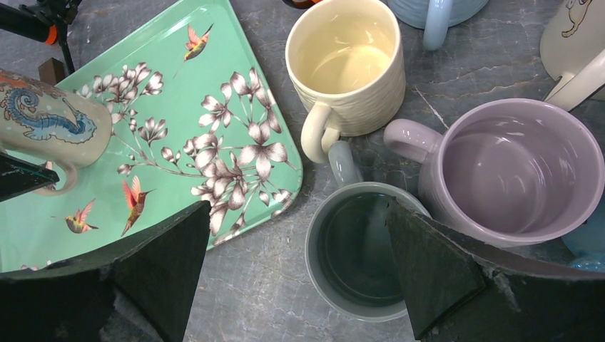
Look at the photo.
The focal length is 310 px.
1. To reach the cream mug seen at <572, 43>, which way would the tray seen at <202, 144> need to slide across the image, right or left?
Right
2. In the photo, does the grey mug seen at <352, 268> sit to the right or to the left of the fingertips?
Right
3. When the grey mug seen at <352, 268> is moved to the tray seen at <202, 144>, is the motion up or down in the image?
Up
